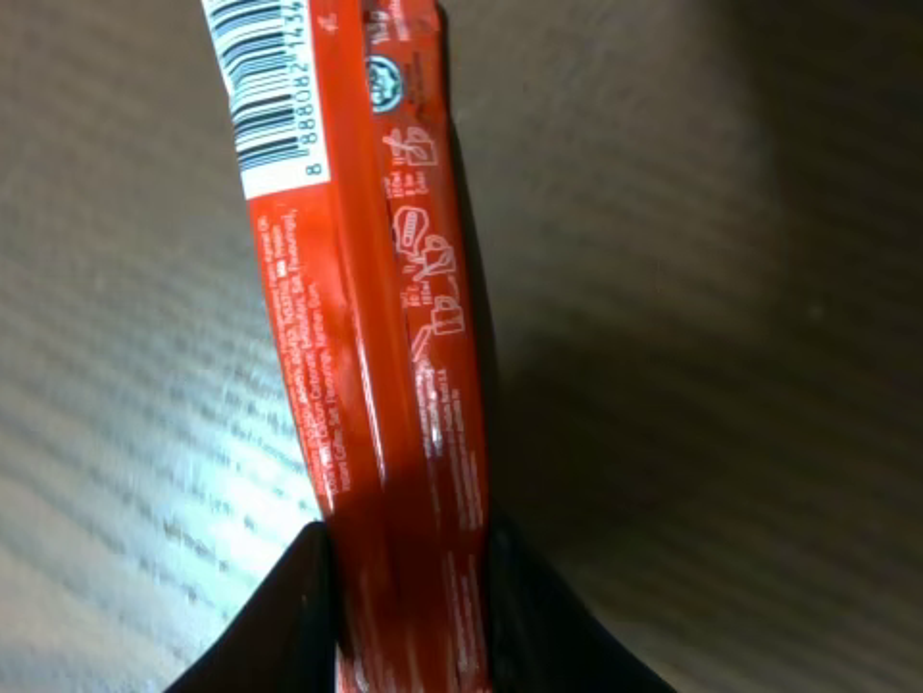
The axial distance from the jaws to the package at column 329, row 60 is 2.1 cm.
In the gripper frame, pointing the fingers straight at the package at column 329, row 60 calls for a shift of 0.9 cm to the left and 7.1 cm up.
